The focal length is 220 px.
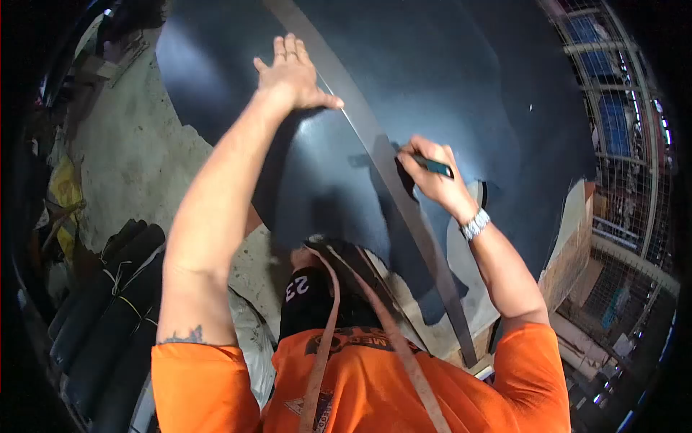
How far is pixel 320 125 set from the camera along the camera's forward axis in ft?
1.138

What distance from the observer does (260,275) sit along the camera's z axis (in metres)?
1.287

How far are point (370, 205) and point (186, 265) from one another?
0.313m

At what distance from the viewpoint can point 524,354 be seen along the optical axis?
0.597 feet

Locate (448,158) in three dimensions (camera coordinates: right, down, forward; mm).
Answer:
(146, -96, 291)

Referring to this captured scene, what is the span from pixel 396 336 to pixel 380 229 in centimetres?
22.0

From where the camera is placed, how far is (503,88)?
1.219 feet

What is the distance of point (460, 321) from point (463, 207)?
44.5 cm

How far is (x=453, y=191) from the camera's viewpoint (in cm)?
29.0

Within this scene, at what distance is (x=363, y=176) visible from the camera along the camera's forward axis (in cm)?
38.2

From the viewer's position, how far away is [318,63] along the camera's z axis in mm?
310

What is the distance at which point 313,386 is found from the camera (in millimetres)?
174

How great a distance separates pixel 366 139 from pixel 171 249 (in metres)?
0.330

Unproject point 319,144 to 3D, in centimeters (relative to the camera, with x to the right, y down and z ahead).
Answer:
(-4.9, -13.7, 35.8)

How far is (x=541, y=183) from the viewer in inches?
18.16

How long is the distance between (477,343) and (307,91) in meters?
0.967

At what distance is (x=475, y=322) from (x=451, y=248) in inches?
12.97

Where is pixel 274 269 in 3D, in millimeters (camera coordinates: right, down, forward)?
(-457, 276, 1295)
